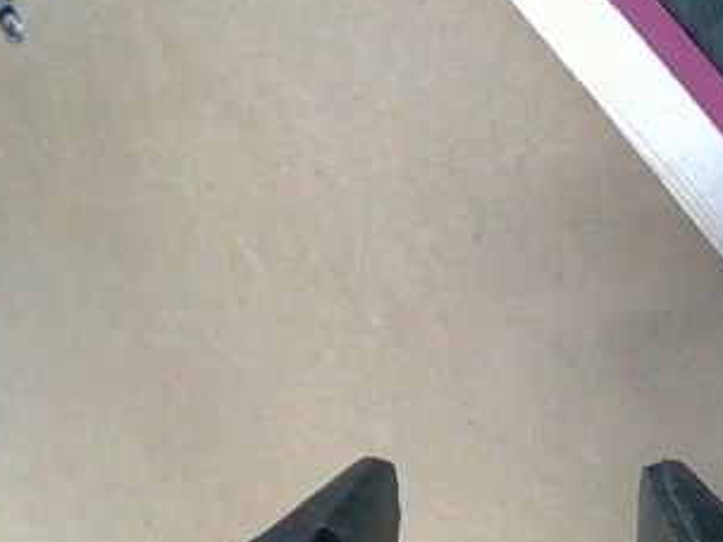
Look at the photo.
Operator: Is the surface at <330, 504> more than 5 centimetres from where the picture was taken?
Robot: yes
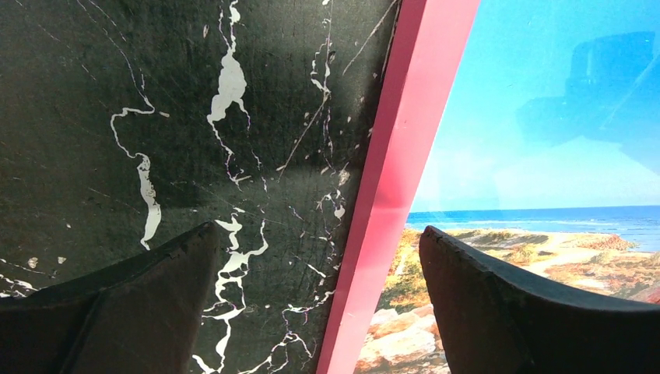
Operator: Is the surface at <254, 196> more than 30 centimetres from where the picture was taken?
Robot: no
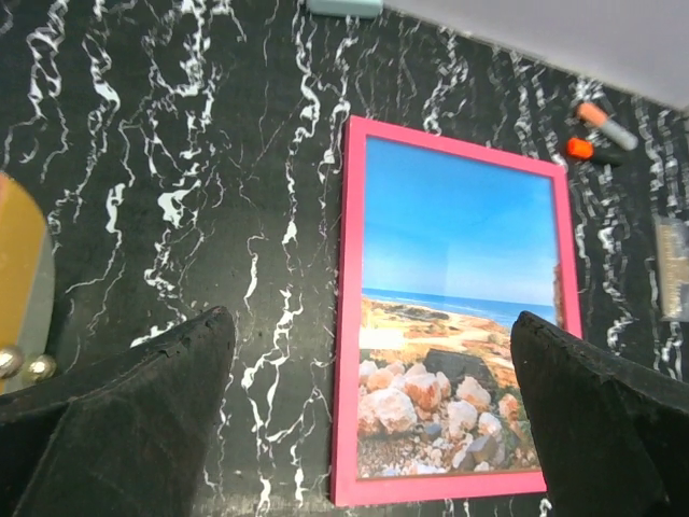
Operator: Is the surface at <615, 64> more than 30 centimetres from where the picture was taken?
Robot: yes
